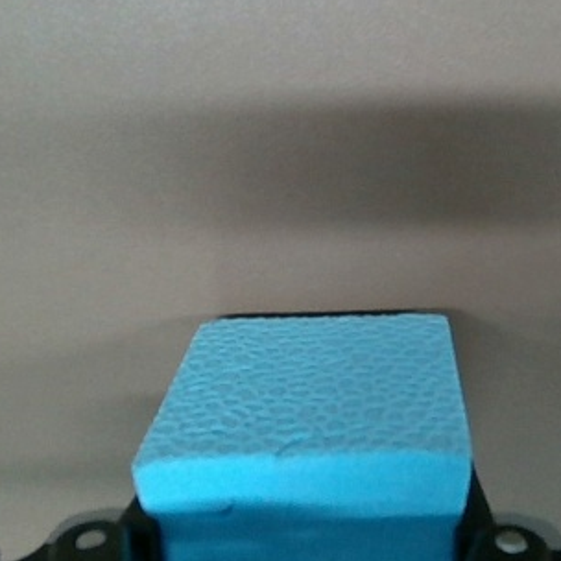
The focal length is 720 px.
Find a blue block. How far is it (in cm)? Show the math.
Pixel: (303, 464)
Opposite edges: (135, 485), (467, 485)
Apparent size = 467 − 135 = 332 px
True size ≈ 5.6 cm
Distance = focal length × true size / apparent size = 720 × 5.6 / 332 = 12.1 cm
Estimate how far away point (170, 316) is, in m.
0.180
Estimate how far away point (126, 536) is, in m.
0.118
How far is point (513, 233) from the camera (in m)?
0.175
